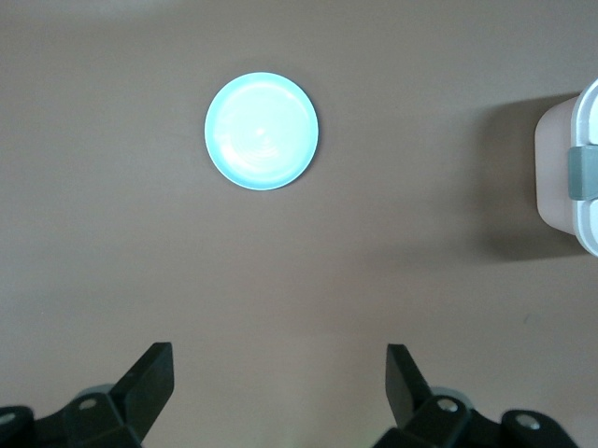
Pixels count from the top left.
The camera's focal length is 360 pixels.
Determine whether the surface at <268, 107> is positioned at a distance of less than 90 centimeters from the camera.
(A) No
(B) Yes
B
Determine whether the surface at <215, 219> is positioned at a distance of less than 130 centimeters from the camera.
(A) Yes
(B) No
A
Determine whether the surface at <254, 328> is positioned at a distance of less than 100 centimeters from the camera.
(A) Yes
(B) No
A
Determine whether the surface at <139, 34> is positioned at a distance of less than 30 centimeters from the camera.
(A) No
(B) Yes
A
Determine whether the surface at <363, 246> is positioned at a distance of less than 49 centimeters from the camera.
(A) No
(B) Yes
A
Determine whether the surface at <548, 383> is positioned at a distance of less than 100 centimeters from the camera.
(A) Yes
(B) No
A
